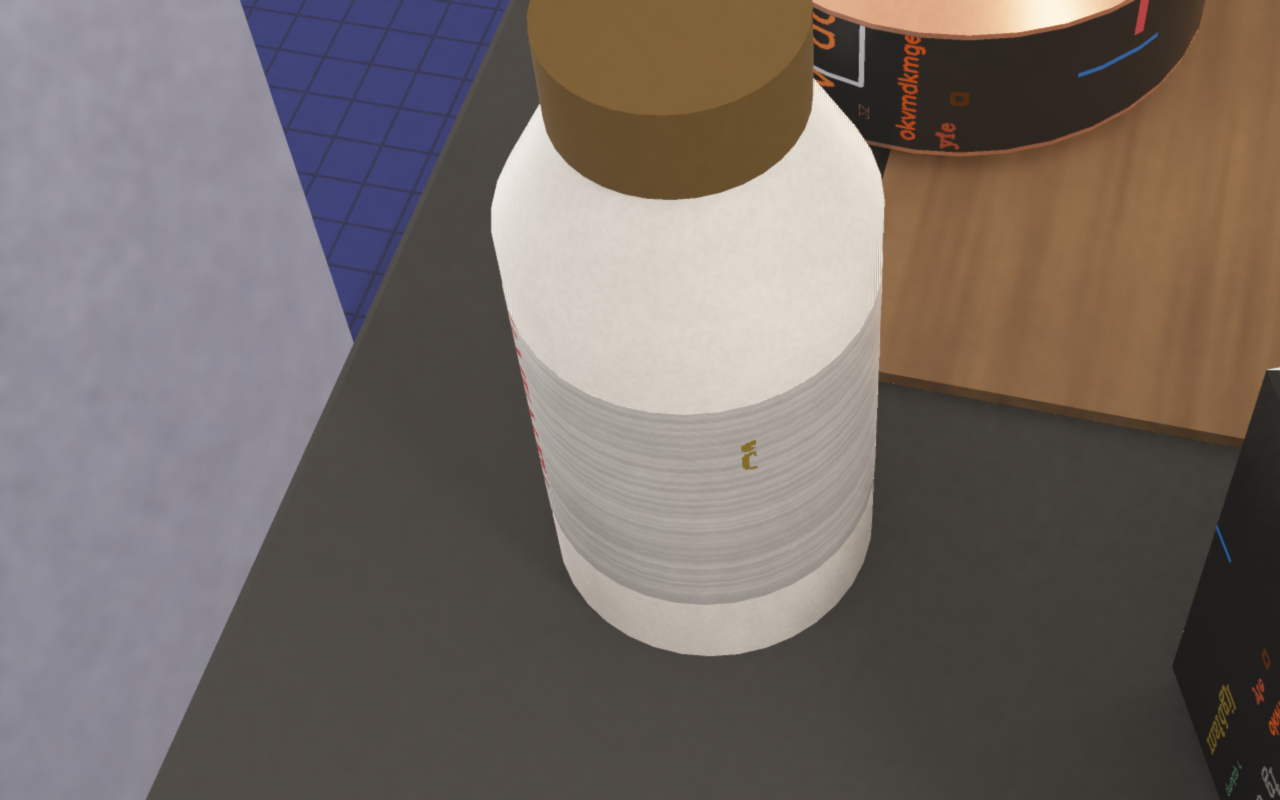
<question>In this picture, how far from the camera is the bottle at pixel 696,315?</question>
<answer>8.4 in</answer>
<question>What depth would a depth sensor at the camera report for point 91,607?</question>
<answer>38.4 in</answer>
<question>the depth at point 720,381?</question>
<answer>8.7 in</answer>
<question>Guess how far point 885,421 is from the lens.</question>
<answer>11.6 in</answer>
